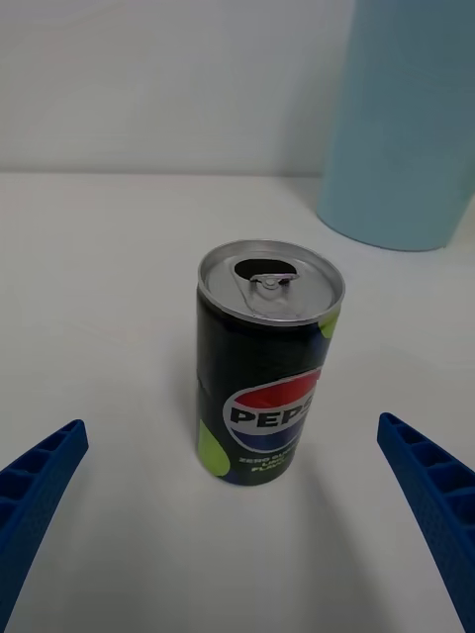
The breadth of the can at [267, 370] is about 1.9 inches.
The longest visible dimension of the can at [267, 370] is 4.1 inches.
